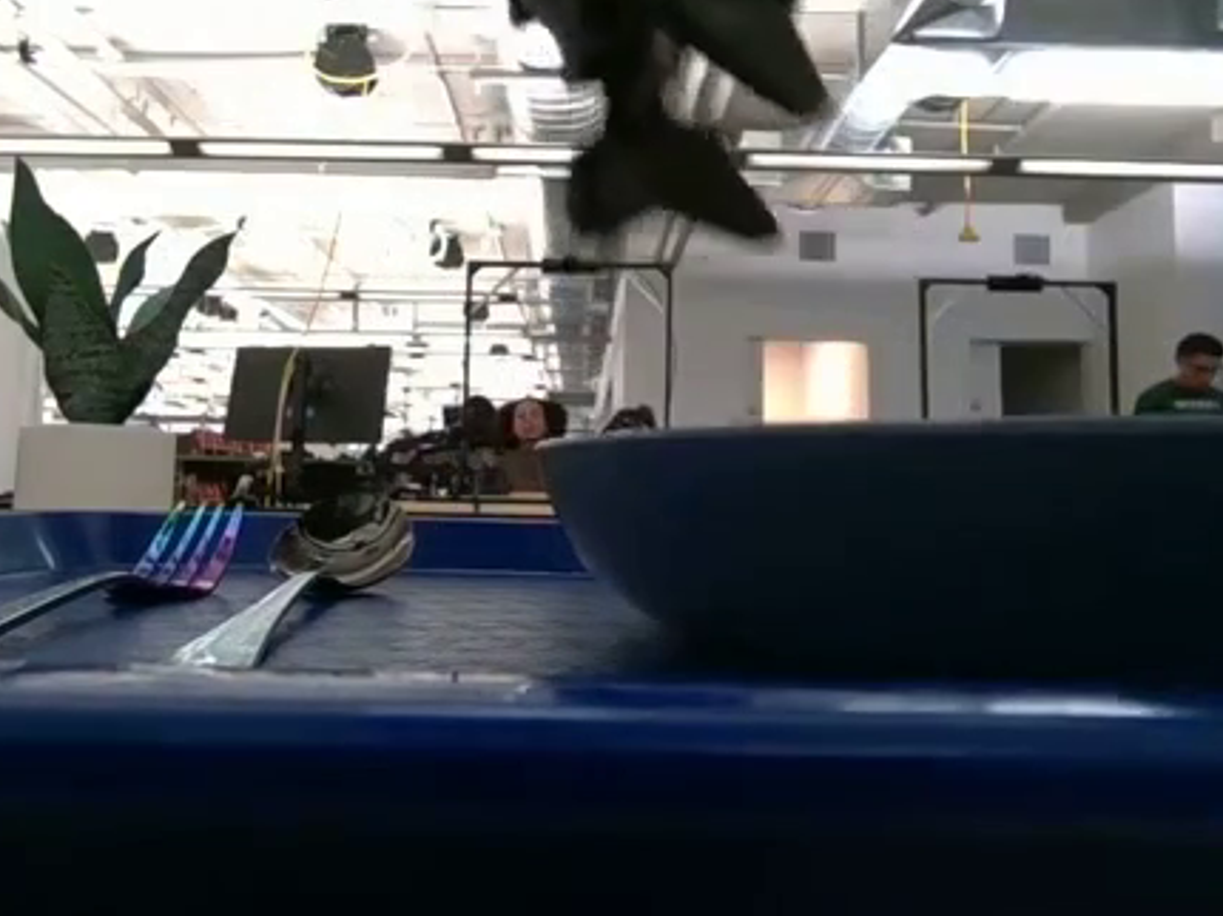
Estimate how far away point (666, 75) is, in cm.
37.5
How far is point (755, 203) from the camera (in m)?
0.345
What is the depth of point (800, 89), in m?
0.289
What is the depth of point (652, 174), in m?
0.356
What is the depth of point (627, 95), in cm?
37.5
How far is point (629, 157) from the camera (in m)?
0.362
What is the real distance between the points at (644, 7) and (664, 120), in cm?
8.1
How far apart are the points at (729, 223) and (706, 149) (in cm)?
4.0
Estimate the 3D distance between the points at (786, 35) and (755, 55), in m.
0.015
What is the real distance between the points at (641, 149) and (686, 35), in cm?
7.1
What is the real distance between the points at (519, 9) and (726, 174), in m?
0.109
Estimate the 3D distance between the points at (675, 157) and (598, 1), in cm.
6.4
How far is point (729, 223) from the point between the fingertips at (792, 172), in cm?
3.5
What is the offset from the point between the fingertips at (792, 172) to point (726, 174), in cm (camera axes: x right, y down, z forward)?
-1.6, -0.9, 3.9
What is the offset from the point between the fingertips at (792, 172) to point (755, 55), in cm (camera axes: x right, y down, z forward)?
-1.8, -3.0, -2.6
